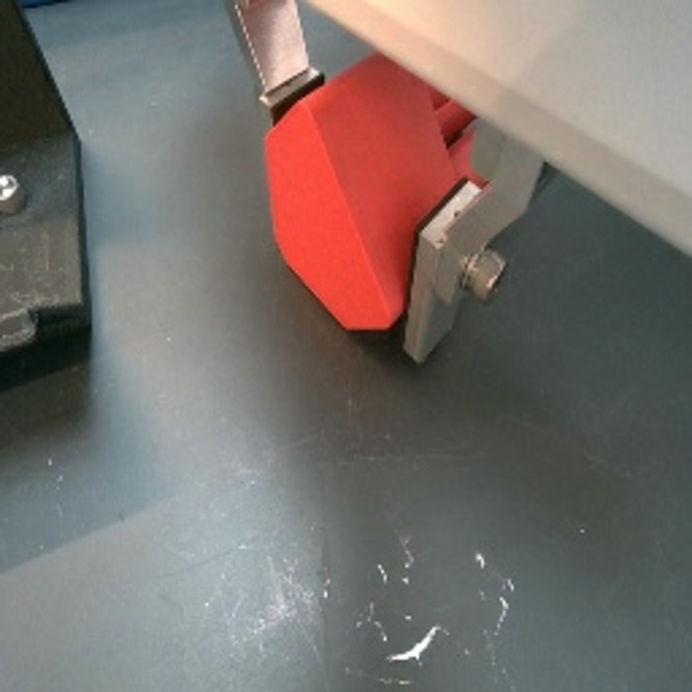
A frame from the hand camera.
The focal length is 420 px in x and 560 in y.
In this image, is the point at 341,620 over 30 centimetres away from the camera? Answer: no
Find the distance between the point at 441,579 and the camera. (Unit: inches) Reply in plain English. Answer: Looking through the camera, the point at 441,579 is about 4.5 inches away.
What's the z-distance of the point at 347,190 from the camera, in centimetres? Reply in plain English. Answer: The point at 347,190 has a depth from the camera of 11.9 centimetres.
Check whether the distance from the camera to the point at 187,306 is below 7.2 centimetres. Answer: no
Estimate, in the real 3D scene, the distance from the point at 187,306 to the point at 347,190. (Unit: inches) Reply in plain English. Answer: Measured in 3D, the distance from the point at 187,306 to the point at 347,190 is 2.6 inches.
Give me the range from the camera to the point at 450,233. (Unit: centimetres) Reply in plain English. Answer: From where the picture was taken, the point at 450,233 is about 10.8 centimetres away.
